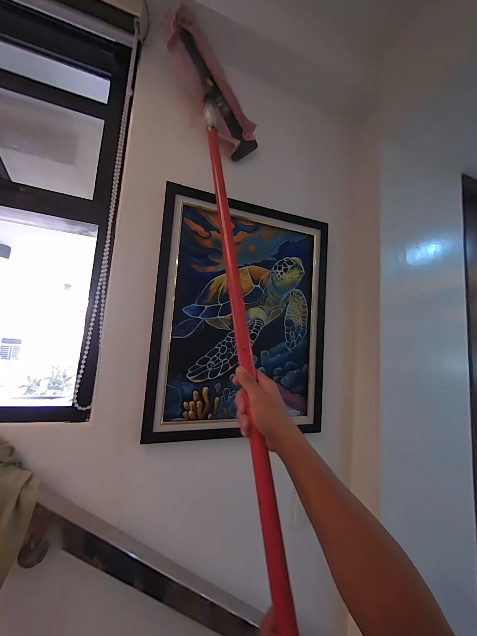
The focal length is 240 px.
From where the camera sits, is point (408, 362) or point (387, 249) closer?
point (387, 249)

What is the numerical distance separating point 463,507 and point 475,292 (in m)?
0.836

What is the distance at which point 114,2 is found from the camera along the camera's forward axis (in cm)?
59.9

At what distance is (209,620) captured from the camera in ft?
2.318

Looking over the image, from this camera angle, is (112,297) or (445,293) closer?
(112,297)

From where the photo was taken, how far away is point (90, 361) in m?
0.554

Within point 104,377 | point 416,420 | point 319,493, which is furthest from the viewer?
point 416,420

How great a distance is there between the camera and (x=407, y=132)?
891mm

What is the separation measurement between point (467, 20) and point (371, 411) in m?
1.191

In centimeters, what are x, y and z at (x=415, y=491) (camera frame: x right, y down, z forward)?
(74.8, 73.3, 100.8)

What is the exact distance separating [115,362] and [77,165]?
0.986 m

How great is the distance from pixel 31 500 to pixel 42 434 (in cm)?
13.9

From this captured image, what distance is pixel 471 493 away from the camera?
82.2cm

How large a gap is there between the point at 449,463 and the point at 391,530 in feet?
1.431

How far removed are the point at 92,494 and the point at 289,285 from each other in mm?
767

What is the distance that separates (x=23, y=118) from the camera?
0.853m

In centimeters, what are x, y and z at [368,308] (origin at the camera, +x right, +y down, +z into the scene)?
(44.6, -3.2, 81.6)

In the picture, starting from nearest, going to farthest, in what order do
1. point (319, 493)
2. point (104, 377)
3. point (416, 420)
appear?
point (319, 493) < point (104, 377) < point (416, 420)

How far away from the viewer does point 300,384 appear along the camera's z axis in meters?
0.768

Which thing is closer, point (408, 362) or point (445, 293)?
point (445, 293)

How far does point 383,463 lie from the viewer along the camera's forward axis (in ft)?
3.786

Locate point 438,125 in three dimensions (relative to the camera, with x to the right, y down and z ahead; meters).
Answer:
(0.703, -0.674, 0.837)

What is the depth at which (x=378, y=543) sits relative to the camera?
24.4cm
